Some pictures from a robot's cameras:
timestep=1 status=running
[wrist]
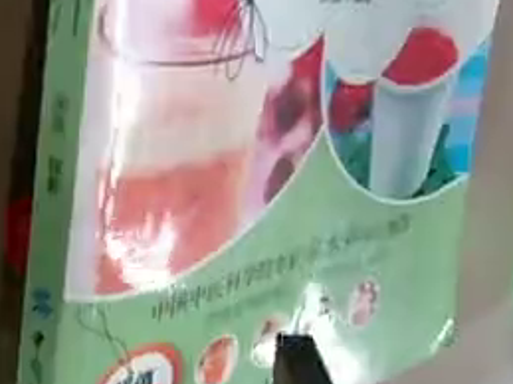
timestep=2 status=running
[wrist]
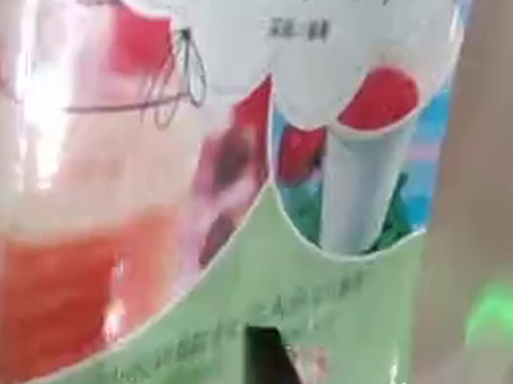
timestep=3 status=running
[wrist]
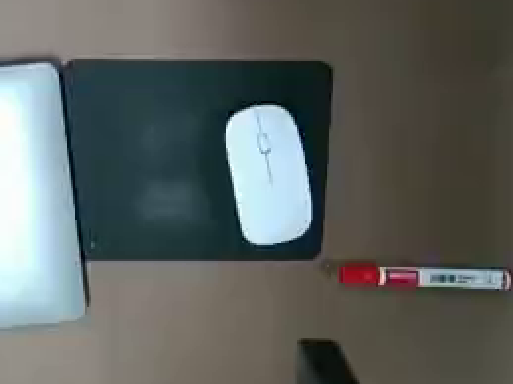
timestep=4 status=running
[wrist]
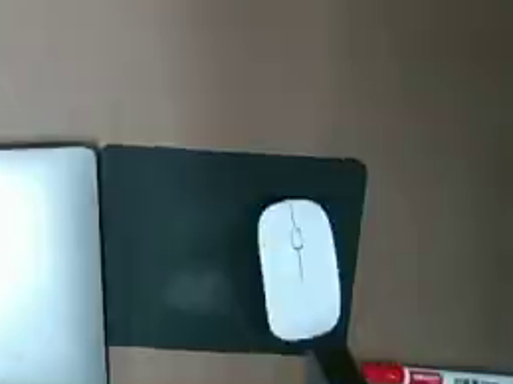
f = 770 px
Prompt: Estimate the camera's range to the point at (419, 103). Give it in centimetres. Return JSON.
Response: {"estimate_cm": 61.4}

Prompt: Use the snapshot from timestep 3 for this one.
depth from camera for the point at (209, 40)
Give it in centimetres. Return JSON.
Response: {"estimate_cm": 58.0}

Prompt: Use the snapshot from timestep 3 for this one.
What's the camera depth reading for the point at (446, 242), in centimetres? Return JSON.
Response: {"estimate_cm": 66.6}

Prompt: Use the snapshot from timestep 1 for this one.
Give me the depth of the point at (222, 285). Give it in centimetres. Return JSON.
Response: {"estimate_cm": 19.8}

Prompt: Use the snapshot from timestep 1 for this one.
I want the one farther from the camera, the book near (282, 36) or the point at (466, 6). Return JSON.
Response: {"estimate": "point at (466, 6)"}

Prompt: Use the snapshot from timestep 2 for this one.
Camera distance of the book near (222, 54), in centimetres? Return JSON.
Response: {"estimate_cm": 15.2}

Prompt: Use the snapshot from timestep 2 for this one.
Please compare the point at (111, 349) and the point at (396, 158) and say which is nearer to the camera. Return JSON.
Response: {"estimate": "point at (111, 349)"}

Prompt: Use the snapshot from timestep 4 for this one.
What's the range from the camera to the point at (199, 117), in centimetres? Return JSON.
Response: {"estimate_cm": 58.5}

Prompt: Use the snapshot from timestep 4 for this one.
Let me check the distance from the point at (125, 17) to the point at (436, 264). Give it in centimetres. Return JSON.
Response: {"estimate_cm": 31.5}

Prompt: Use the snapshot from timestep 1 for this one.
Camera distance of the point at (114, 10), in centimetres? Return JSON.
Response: {"estimate_cm": 14.2}

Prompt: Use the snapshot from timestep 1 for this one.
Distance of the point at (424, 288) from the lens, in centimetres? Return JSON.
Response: {"estimate_cm": 28.4}

